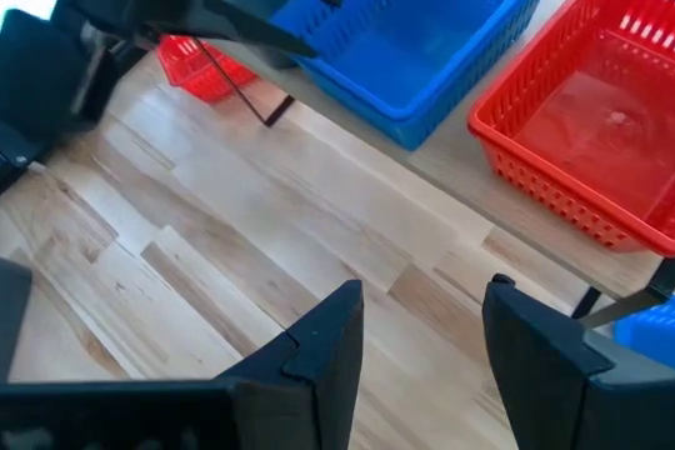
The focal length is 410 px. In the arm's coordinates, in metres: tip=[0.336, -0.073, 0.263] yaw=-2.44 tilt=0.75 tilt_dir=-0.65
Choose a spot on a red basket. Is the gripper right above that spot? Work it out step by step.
Red basket: pixel (630, 139)
Where the gripper would land: (460, 356)
Error right in the picture ~ 0.111 m
Error up in the picture ~ 0.111 m
Picture right, in the arm's axes = (cos(yaw), sin(yaw)) = (cos(-2.44), sin(-2.44)) = (-0.764, -0.645)
Picture up, in the arm's axes = (-sin(yaw), cos(yaw)) = (0.645, -0.764)
Move = error right * picture right + error up * picture up = 0.111 * (-0.764, -0.645) + 0.111 * (0.645, -0.764) = (-0.013, -0.156) m
New position = tip + move = (0.336, -0.073) + (-0.013, -0.156) = (0.323, -0.229) m
Length of the move = sqrt((-0.013)**2 + (-0.156)**2) = 0.157 m
Lined up (within 0.02 m)? 0.157 >= 0.02, so no
